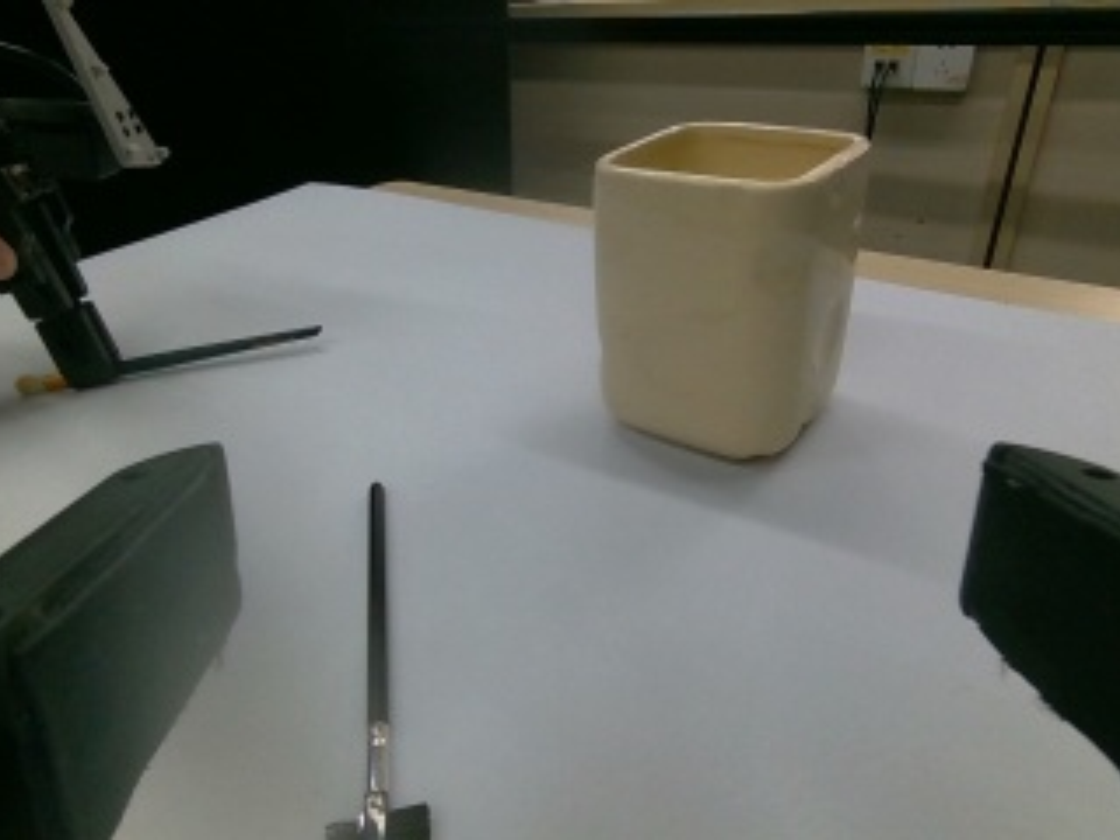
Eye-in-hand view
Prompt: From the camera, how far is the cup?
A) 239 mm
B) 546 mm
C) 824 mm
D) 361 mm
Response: A)

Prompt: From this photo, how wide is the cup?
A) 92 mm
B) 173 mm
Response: A)

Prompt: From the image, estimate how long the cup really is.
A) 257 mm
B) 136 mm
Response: B)

